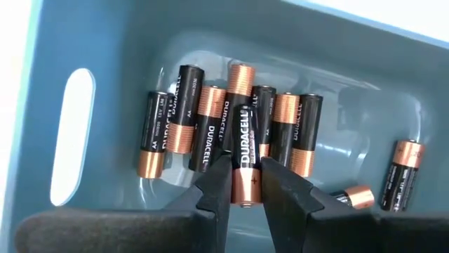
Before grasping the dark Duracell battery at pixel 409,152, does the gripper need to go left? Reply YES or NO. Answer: NO
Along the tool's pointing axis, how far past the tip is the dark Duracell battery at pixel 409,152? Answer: 2.8 centimeters
